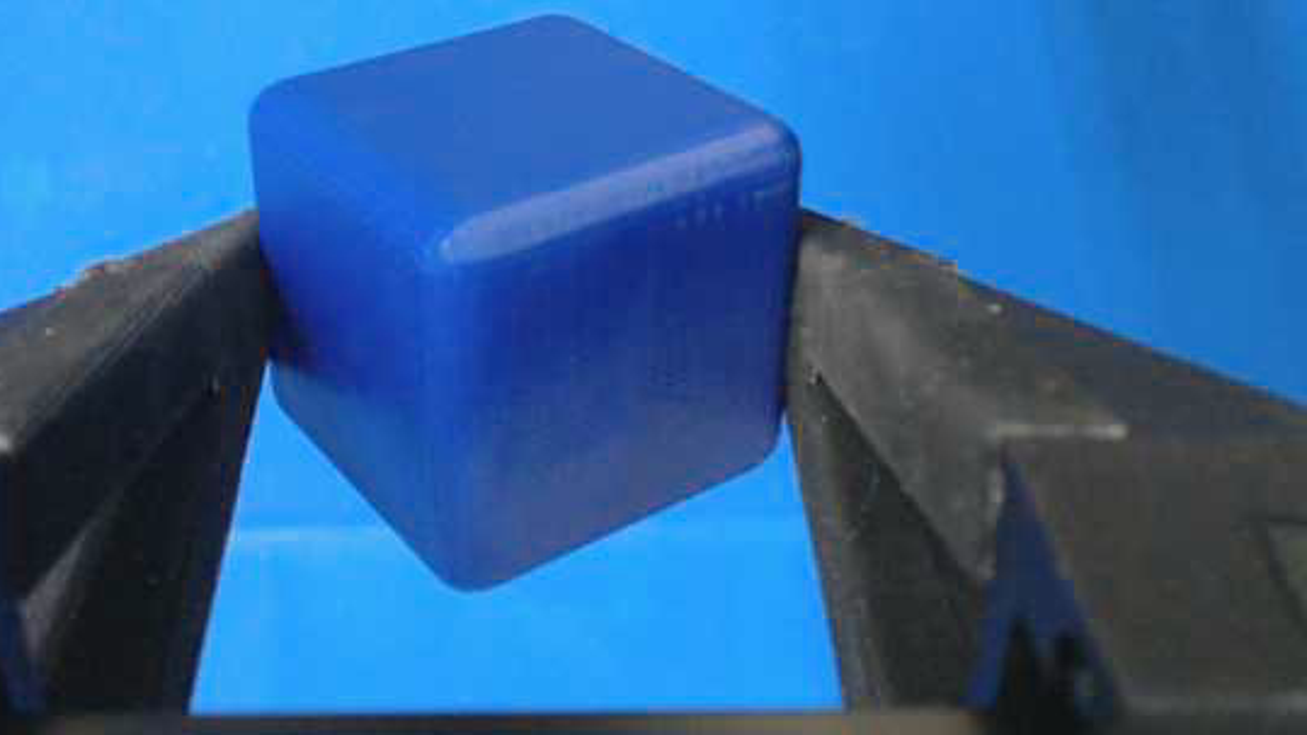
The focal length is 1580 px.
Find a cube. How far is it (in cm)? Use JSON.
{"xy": [527, 289], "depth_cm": 11.9}
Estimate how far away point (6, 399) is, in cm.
9.7
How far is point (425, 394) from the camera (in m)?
0.12
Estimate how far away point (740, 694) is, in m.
0.38
